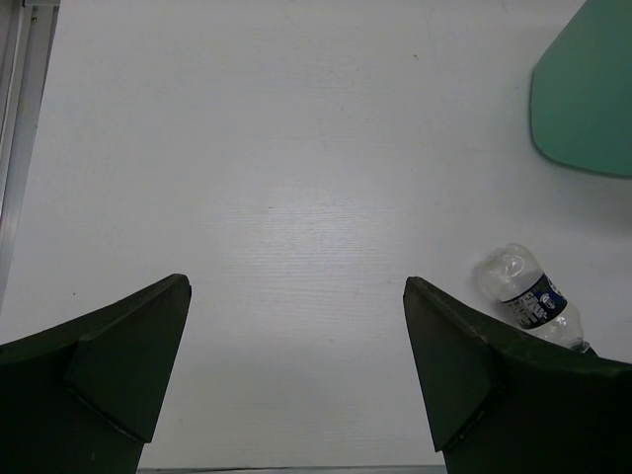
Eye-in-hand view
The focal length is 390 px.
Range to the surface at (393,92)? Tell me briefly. Close to 52.9 cm.
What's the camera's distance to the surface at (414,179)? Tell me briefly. I'd say 50.0 cm.
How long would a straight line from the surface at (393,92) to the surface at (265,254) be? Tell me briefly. approx 28.4 cm
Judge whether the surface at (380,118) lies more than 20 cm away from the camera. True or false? true
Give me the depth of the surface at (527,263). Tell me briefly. Roughly 42.4 cm.
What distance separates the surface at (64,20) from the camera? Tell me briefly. I'd estimate 52.8 cm.
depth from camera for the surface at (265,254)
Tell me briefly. The camera is 46.6 cm from the surface at (265,254).
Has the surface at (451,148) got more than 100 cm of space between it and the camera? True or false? false
